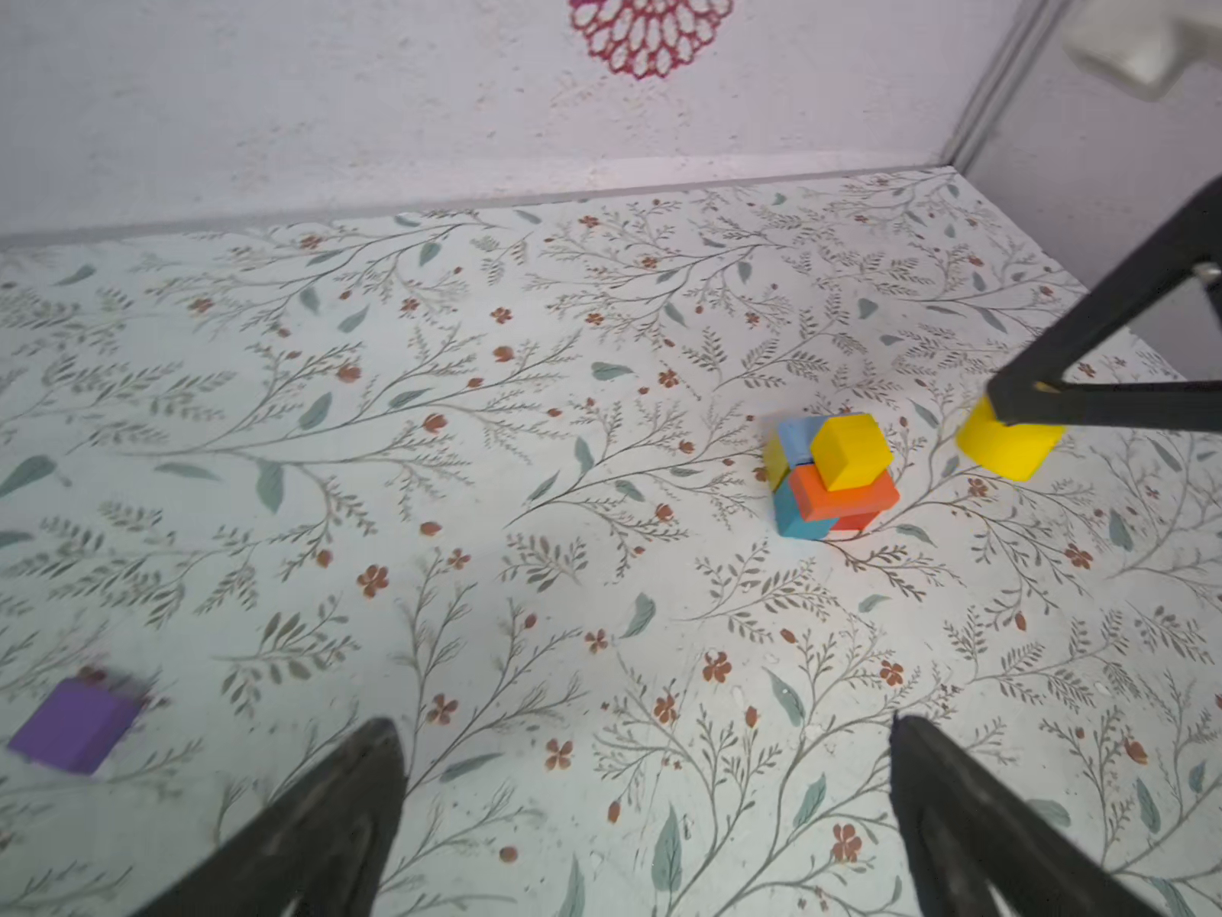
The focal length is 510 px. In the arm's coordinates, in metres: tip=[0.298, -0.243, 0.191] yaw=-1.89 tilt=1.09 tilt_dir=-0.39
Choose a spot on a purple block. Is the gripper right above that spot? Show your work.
Purple block: at (81, 720)
Where the gripper would land: (593, 810)
Offset right in the image ≈ -0.227 m
Offset up in the image ≈ 0.031 m
Image right, in the arm's axes = (cos(yaw), sin(yaw)) = (cos(-1.89), sin(-1.89)) = (-0.314, -0.949)
Image up, in the arm's axes = (-sin(yaw), cos(yaw)) = (0.949, -0.314)
Move = offset right · image right + offset up · image up = -0.227 · (-0.314, -0.949) + 0.031 · (0.949, -0.314) = (0.101, 0.206) m
Goal = tip + move = (0.298, -0.243) + (0.101, 0.206) = (0.399, -0.037) m
Length of the move = √(0.101² + 0.206²) = 0.229 m
Lined up (within 0.02 m)? 0.229 ≥ 0.02, so no
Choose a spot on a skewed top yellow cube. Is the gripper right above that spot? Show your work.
Skewed top yellow cube: at (850, 447)
Where the gripper would land: (593, 810)
Offset right in the image ≈ 0.131 m
Offset up in the image ≈ 0.156 m
Image right, in the arm's axes = (cos(yaw), sin(yaw)) = (cos(-1.89), sin(-1.89)) = (-0.314, -0.949)
Image up, in the arm's axes = (-sin(yaw), cos(yaw)) = (0.949, -0.314)
Move = offset right · image right + offset up · image up = 0.131 · (-0.314, -0.949) + 0.156 · (0.949, -0.314) = (0.107, -0.173) m
Goal = tip + move = (0.298, -0.243) + (0.107, -0.173) = (0.405, -0.416) m
Length of the move = √(0.107² + (-0.173)²) = 0.203 m
Lined up (within 0.02 m)? 0.203 ≥ 0.02, so no
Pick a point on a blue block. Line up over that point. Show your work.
Blue block: at (794, 526)
Where the gripper would land: (593, 810)
Offset right in the image ≈ 0.120 m
Offset up in the image ≈ 0.142 m
Image right, in the arm's axes = (cos(yaw), sin(yaw)) = (cos(-1.89), sin(-1.89)) = (-0.314, -0.949)
Image up, in the arm's axes = (-sin(yaw), cos(yaw)) = (0.949, -0.314)
Move = offset right · image right + offset up · image up = 0.120 · (-0.314, -0.949) + 0.142 · (0.949, -0.314) = (0.097, -0.158) m
Goal = tip + move = (0.298, -0.243) + (0.097, -0.158) = (0.395, -0.401) m
Length of the move = √(0.097² + (-0.158)²) = 0.185 m
Already lined up (within 0.02 m)? 0.185 ≥ 0.02, so no
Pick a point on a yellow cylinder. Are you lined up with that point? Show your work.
Yellow cylinder: at (1008, 450)
Where the gripper would land: (593, 810)
Offset right in the image ≈ 0.145 m
Offset up in the image ≈ 0.101 m
Image right, in the arm's axes = (cos(yaw), sin(yaw)) = (cos(-1.89), sin(-1.89)) = (-0.314, -0.949)
Image up, in the arm's axes = (-sin(yaw), cos(yaw)) = (0.949, -0.314)
Move = offset right · image right + offset up · image up = 0.145 · (-0.314, -0.949) + 0.101 · (0.949, -0.314) = (0.050, -0.169) m
Goal = tip + move = (0.298, -0.243) + (0.050, -0.169) = (0.348, -0.412) m
Length of the move = √(0.050² + (-0.169)²) = 0.176 m
Lined up (within 0.02 m)? 0.176 ≥ 0.02, so no
